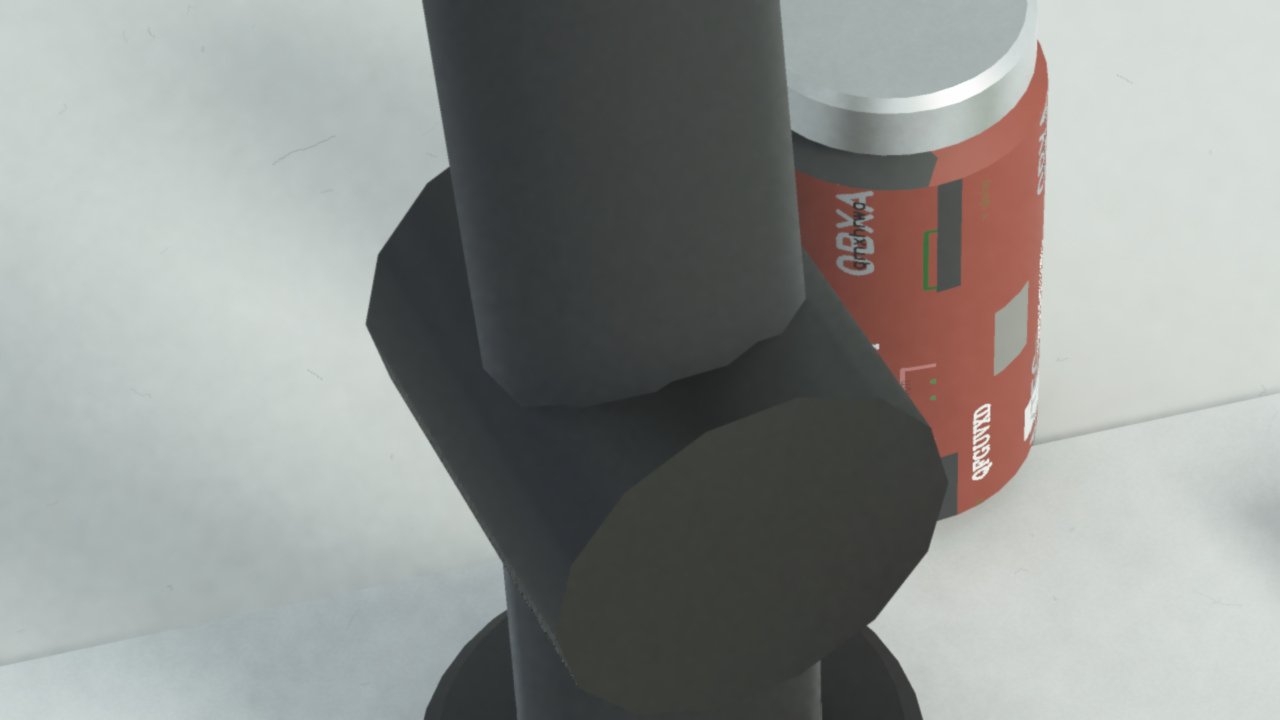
Prompt: What's the depth to the jar located at (931, 206)?
Response: About 0.90 meters from the camera.

Prompt: Roughly how far is the spot at (183, 93) from the jar located at (931, 206) in the actual scene?
Response: The distance is about 0.24 meters.

Prompt: How far does the camera sit from the spot at (407, 274)?
Response: Approximately 0.82 meters.

Prompt: Estimate how far from the lens the spot at (671, 498) is.
Response: The depth is 0.78 meters.

Prompt: Using depth, how far is the spot at (756, 498) from the spot at (758, 603)?
Response: ~0.03 meters

Prompt: How far does the spot at (402, 553) lie from the point of view of this shot?
Response: The spot at (402, 553) sits about 0.98 meters away.

